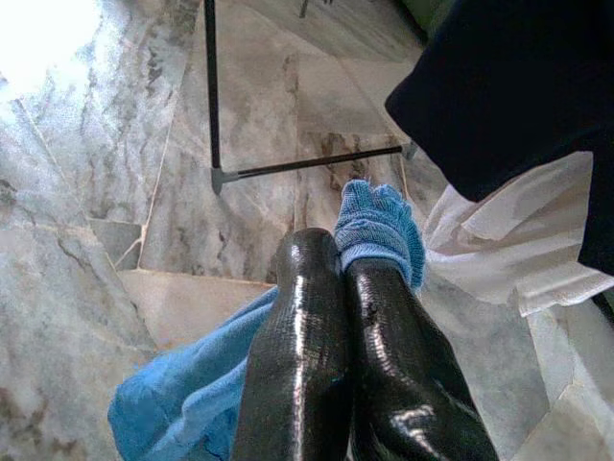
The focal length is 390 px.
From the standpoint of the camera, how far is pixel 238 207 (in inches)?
33.52

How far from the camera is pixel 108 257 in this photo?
0.721m

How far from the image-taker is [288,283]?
0.243 ft

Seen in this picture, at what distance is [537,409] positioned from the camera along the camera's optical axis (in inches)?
34.21

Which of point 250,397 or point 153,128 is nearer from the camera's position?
point 250,397

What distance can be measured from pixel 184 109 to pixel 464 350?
864mm

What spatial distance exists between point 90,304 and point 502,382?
869mm

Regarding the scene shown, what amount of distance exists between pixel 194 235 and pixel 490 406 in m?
0.732

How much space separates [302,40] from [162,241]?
782mm

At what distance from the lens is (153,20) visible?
1029mm

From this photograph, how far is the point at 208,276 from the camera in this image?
0.763 metres

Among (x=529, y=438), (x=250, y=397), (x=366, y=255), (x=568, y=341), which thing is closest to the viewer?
(x=250, y=397)

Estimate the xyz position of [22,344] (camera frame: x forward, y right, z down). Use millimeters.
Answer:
(619, -463, 186)

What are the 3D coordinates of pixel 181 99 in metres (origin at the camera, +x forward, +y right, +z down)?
(0.939, -0.312, -0.316)

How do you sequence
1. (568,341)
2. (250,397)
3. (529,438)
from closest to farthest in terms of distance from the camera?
(250,397) → (529,438) → (568,341)

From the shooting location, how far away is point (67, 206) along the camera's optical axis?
74.1 centimetres

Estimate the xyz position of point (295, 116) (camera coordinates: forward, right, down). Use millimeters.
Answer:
(1026, -39, -298)

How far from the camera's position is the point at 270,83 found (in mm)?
1056

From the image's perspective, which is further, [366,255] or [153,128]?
[153,128]

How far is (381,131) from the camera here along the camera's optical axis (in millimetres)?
1108

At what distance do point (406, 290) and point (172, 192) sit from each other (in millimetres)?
816

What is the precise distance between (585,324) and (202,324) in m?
1.005

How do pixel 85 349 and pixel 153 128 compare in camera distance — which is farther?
pixel 153 128
